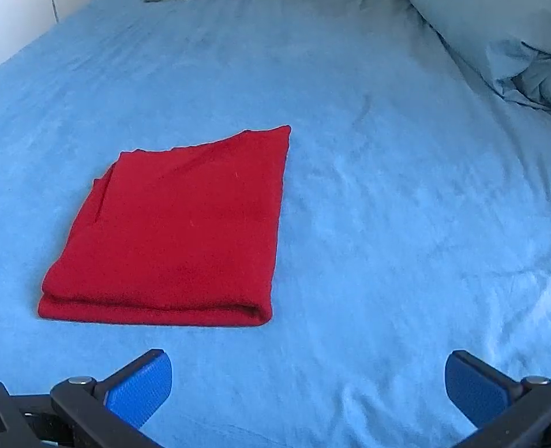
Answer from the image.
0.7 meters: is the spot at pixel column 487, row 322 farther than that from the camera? nope
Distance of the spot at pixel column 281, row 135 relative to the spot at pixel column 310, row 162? 0.049 meters
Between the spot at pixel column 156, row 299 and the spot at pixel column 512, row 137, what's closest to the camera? the spot at pixel column 156, row 299
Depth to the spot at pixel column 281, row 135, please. 0.529 meters
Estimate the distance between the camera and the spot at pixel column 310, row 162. 0.528 meters
